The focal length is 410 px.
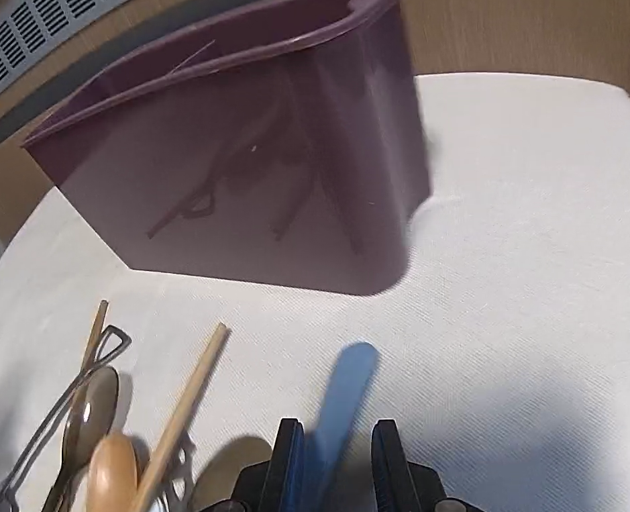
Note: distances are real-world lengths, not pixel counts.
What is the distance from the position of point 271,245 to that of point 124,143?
7.1 centimetres

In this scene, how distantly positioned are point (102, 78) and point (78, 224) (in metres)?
0.15

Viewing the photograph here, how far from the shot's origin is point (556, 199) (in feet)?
0.56

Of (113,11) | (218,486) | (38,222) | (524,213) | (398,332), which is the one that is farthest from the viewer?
(38,222)

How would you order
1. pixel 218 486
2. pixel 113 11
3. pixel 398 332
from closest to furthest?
pixel 218 486 < pixel 398 332 < pixel 113 11

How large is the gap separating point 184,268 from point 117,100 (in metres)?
0.10

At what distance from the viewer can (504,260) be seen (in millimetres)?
155

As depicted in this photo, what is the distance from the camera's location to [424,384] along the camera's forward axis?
0.426ft

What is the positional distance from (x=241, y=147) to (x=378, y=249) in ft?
0.20

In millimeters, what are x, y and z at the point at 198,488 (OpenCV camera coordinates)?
(-43, 81, 126)

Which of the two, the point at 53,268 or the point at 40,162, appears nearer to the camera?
the point at 40,162

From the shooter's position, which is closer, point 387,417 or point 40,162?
point 387,417

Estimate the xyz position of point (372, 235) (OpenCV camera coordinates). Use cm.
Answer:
(2.0, -0.7, 14.3)

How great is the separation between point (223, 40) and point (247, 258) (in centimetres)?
10.7

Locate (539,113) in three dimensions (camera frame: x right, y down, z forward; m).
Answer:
(0.138, -0.096, 0.223)

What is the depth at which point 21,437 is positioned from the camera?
0.17m

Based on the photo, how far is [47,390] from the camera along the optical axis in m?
0.19

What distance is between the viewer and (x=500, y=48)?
257mm

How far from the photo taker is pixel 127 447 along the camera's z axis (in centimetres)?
13.5

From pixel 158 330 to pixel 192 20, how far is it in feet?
0.84

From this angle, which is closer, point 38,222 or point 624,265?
point 624,265

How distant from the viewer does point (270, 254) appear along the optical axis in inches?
6.53

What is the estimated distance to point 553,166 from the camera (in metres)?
0.19
